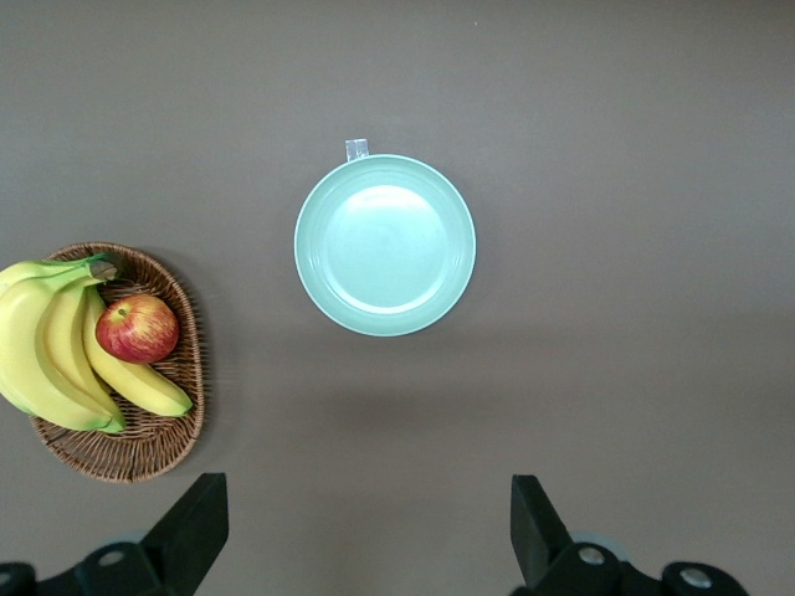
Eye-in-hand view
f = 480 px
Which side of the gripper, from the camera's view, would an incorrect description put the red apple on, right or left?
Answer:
right
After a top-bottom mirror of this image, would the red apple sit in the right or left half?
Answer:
left
